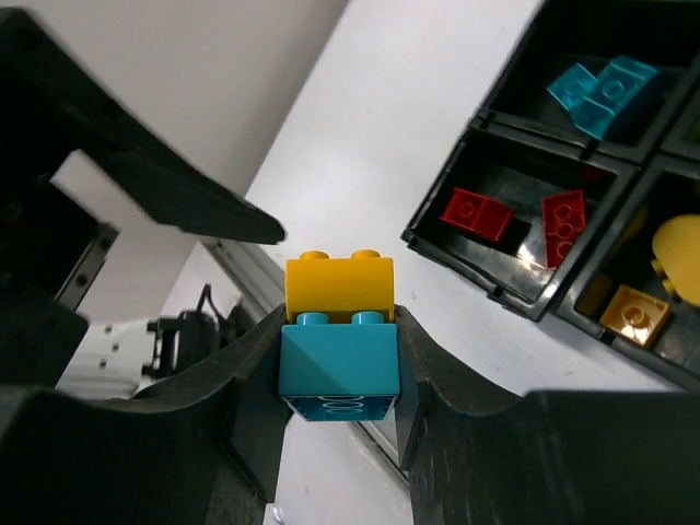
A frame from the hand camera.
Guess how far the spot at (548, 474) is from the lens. around 3.3 centimeters
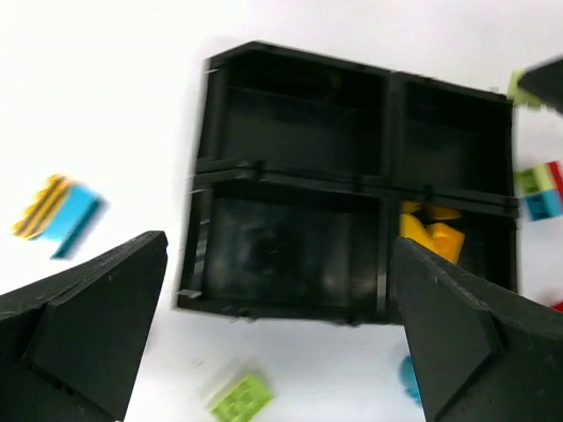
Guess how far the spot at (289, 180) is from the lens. around 35.8 centimeters
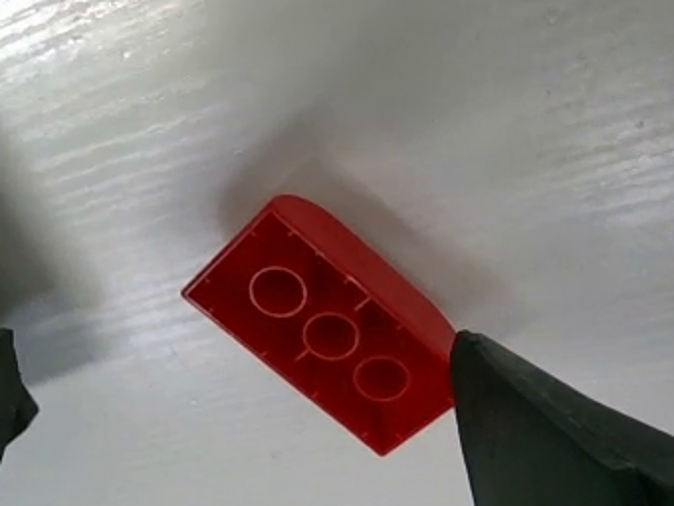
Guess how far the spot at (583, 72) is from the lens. around 16.7 centimeters
